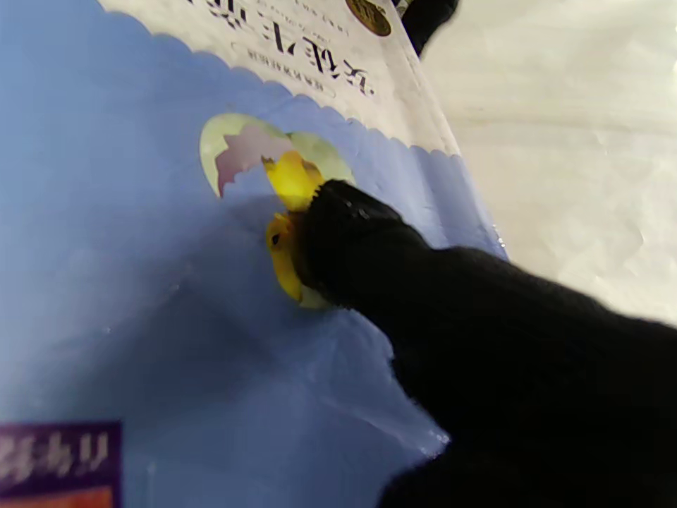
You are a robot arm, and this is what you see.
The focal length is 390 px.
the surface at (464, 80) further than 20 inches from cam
yes

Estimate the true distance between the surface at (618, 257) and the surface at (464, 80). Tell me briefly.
I get 15.6 inches.

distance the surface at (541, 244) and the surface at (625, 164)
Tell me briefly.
Straight line: 8.2 inches.

